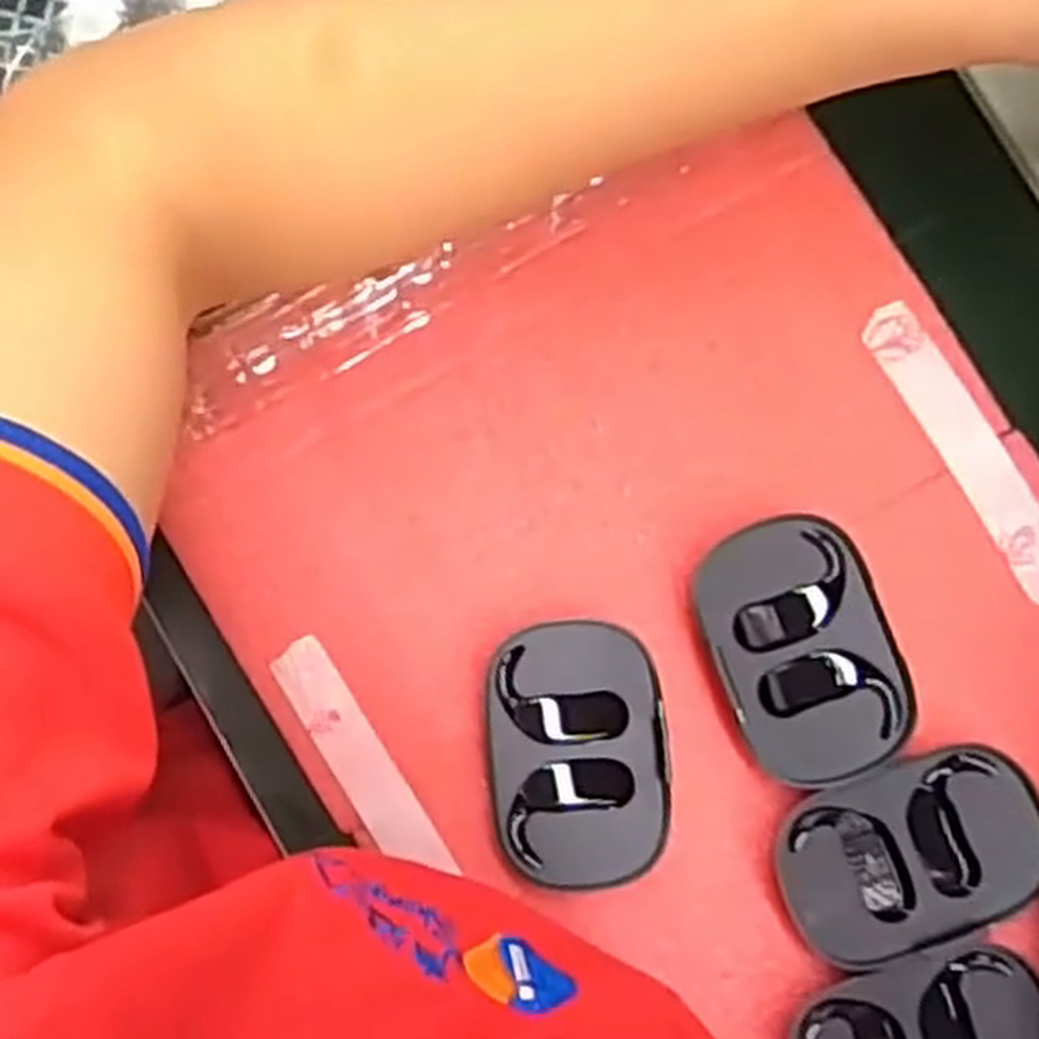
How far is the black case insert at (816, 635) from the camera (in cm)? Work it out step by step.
Endpoints: (751, 525), (852, 779)
Physical span ~ 9.3 cm
Span in the image = sqrt((852 - 751)**2 + (779 - 525)**2) = 273 px
Focal length ~ 1190 px
Distance from the camera = focal length * physical span / span in the image = 1190 * 9.3 / 273 = 40.5 cm
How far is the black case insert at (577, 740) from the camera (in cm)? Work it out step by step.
Endpoints: (573, 621), (573, 893)
Physical span ~ 9.4 cm
Span in the image = 893 - 621 = 272 px
Distance from the camera = focal length * physical span / span in the image = 1190 * 9.4 / 272 = 41.1 cm
